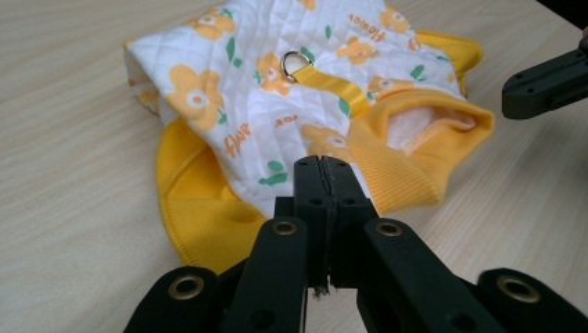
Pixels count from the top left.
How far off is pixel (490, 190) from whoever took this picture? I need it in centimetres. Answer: It's 20.1 centimetres away.
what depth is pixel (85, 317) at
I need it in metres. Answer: Depth: 0.115 metres.
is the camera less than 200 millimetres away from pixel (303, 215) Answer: Yep.
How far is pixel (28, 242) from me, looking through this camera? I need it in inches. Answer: About 4.8 inches.
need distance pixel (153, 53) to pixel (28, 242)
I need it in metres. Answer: About 0.094 metres, straight-line.
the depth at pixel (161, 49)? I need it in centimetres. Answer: It's about 13.1 centimetres away.
